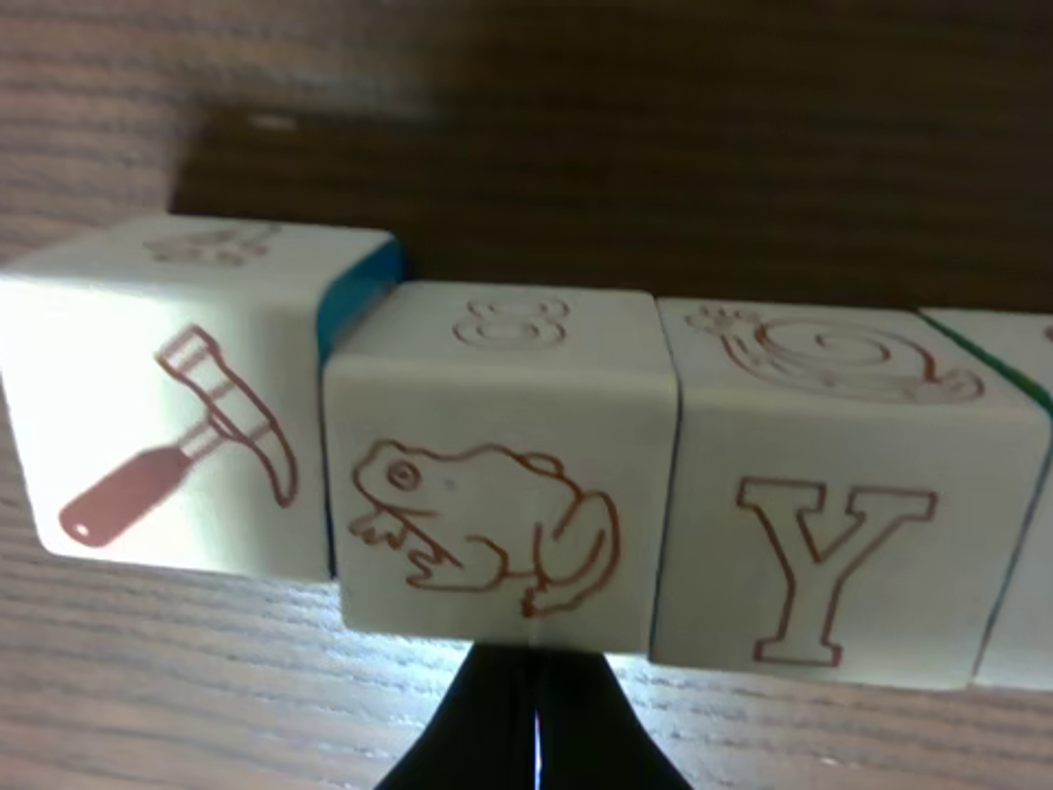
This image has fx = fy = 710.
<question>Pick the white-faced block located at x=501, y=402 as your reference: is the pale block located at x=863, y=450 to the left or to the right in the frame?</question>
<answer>right</answer>
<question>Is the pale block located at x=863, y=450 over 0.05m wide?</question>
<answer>no</answer>
